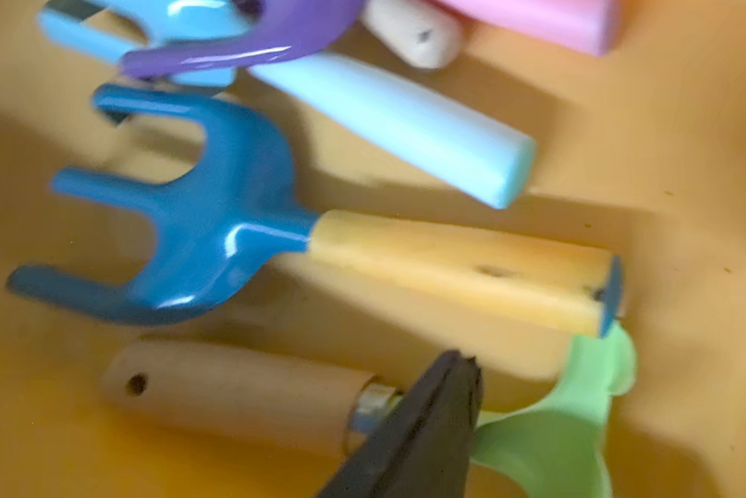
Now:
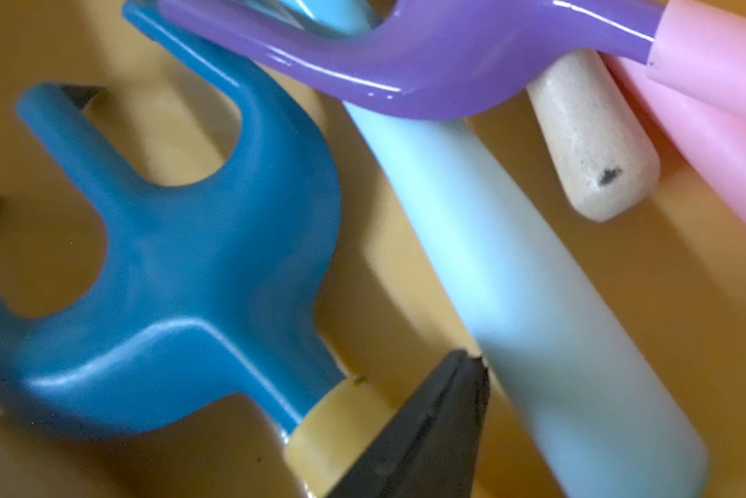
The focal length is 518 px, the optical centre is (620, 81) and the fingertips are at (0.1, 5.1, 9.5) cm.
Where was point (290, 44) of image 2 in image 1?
[212, 51]
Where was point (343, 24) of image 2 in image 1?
[236, 31]
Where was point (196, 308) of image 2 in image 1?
[232, 220]
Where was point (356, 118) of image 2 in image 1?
[268, 75]
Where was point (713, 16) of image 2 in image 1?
out of view
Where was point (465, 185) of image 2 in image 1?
[349, 79]
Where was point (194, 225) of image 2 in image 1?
[204, 183]
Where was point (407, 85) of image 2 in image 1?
[290, 42]
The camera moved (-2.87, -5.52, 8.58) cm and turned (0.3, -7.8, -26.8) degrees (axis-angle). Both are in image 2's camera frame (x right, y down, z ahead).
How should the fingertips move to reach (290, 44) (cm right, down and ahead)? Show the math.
Match in image 1: (212, 51)
Lens distortion: small
With the camera's turn undone = (212, 51) rotated by (-0.3, 7.8, 26.8) degrees = (364, -94)
Shift in y = -94 - 44 = -138 px
Pixels from centre = -94 - 81 = -175 px
Depth = (focal length · move down - pixels from centre · move ahead) / shift = (518 · (-5.52) - (-175) · 8.58) / (-138) = (-2859.36 - (-1501.5)) / (-138) = -1357.86 / (-138) = 9.8 cm
Right of the camera = (x - centre x) · depth / focal length = (290 - 620) · 9.8 / 518 = -6.2 cm
Down from the camera = (y - centre y) · depth / focal length = (44 - 81) · 9.8 / 518 = -0.7 cm
From the fingertips = (right, down, depth) - fingertips = (-6.2, -0.7, 9.8) - (0.1, 5.1, 9.5) = (-6.3, -5.8, 0.3) cm
If I closed now, would that point be between the fingertips? no
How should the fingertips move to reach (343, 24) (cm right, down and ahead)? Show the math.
Match in image 1: (236, 31)
Lens distortion: small
With the camera's turn undone = (236, 31) rotated by (-0.3, 7.8, 26.8) degrees = (390, -102)
Shift in y = -102 - 24 = -126 px
Pixels from centre = -102 - 81 = -183 px
Depth = (focal length · move down - pixels from centre · move ahead) / shift = (518 · (-5.52) - (-183) · 8.58) / (-126) = (-2859.36 - (-1570.14)) / (-126) = -1289.22 / (-126) = 10.2 cm
Right of the camera = (x - centre x) · depth / focal length = (343 - 620) · 10.2 / 518 = -5.5 cm
Down from the camera = (y - centre y) · depth / focal length = (24 - 81) · 10.2 / 518 = -1.1 cm
From the fingertips = (right, down, depth) - fingertips = (-5.5, -1.1, 10.2) - (0.1, 5.1, 9.5) = (-5.6, -6.2, 0.7) cm
If I closed now, would that point be between the fingertips? no
